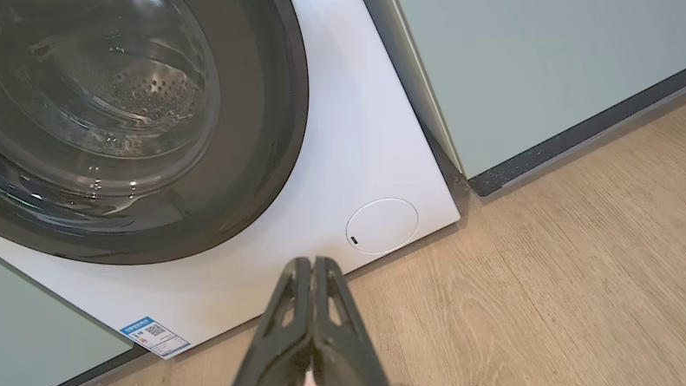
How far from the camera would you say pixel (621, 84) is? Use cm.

Its depth is about 61.8 centimetres.

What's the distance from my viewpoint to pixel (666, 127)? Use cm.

67.8 centimetres, roughly.

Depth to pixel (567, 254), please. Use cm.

Pixel (567, 254) sits about 60.1 centimetres away.

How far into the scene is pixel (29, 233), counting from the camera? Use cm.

Pixel (29, 233) sits about 52.1 centimetres away.

